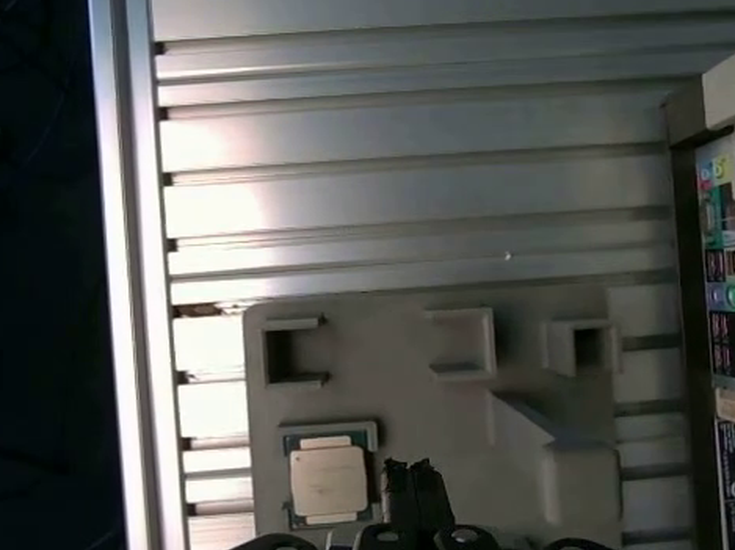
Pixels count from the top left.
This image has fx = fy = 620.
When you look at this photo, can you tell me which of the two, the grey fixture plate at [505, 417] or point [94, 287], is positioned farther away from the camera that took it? point [94, 287]
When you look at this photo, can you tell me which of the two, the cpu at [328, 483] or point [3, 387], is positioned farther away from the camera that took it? point [3, 387]
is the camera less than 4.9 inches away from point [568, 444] No
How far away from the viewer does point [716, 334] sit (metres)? 0.349
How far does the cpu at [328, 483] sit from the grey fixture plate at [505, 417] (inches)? 4.2
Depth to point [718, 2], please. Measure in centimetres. 37.7
